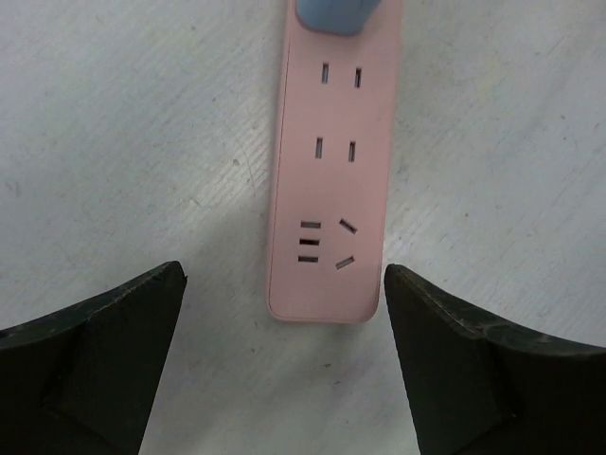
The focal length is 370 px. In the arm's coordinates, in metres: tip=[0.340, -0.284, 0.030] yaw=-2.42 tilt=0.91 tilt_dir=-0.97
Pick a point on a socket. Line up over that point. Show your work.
Socket: at (339, 80)
Spot straight below the gripper: (282, 272)
Offset right in the picture ≈ 0.020 m
Offset up in the picture ≈ 0.074 m
Picture right, in the arm's axes = (cos(yaw), sin(yaw)) = (cos(-2.42), sin(-2.42)) = (-0.751, -0.661)
Picture up, in the arm's axes = (-sin(yaw), cos(yaw)) = (0.661, -0.751)
Move = offset right × picture right + offset up × picture up = 0.020 × (-0.751, -0.661) + 0.074 × (0.661, -0.751) = (0.034, -0.069) m
New position = tip + move = (0.340, -0.284) + (0.034, -0.069) = (0.374, -0.353) m
Distance to move = √(0.034² + (-0.069)²) = 0.077 m
Lined up to begin with (within 0.02 m)? 0.077 ≥ 0.02, so no
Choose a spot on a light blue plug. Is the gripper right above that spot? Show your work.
Light blue plug: at (333, 16)
Spot straight below the gripper: (282, 272)
Offset right in the picture ≈ 0.015 m
Offset up in the picture ≈ 0.091 m
Picture right, in the arm's axes = (cos(yaw), sin(yaw)) = (cos(-2.42), sin(-2.42)) = (-0.751, -0.661)
Picture up, in the arm's axes = (-sin(yaw), cos(yaw)) = (0.661, -0.751)
Move = offset right × picture right + offset up × picture up = 0.015 × (-0.751, -0.661) + 0.091 × (0.661, -0.751) = (0.049, -0.078) m
New position = tip + move = (0.340, -0.284) + (0.049, -0.078) = (0.389, -0.362) m
Distance to move = √(0.049² + (-0.078)²) = 0.092 m
Lined up (within 0.02 m)? 0.092 ≥ 0.02, so no
